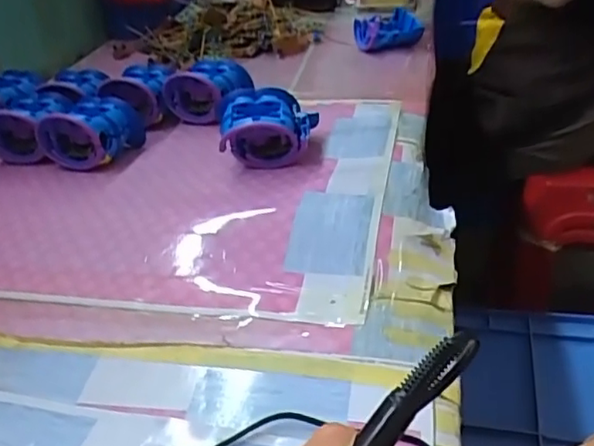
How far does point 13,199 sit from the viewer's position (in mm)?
652

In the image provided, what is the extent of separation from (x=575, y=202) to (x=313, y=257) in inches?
29.16

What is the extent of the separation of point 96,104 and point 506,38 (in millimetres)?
739

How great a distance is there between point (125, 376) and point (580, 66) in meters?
0.874

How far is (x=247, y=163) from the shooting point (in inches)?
25.88

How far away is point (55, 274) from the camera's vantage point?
55.2 centimetres

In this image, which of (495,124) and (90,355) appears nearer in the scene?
(90,355)

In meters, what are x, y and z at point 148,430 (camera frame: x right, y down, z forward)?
(-0.098, 0.137, 0.408)

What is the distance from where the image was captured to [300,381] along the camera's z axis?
1.402 ft

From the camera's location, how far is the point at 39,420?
423mm

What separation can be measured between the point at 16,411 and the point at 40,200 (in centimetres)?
27.4

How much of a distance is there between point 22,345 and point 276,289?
0.205 metres

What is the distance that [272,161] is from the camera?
66.2 cm

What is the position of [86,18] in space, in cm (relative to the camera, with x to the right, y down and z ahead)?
(-34.5, -33.7, 101.2)

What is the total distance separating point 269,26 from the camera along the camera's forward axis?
3.173 feet

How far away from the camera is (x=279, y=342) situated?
1.521 feet

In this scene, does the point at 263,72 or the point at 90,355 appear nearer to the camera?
the point at 90,355

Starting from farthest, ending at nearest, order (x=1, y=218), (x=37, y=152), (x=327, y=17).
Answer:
(x=327, y=17) → (x=37, y=152) → (x=1, y=218)

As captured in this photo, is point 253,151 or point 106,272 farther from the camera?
point 253,151

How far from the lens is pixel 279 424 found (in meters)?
0.397

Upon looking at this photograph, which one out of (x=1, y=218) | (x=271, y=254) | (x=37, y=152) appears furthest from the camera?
(x=37, y=152)

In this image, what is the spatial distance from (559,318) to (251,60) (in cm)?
62.2

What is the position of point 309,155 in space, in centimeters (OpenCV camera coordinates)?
(1.3, -7.2, 66.6)
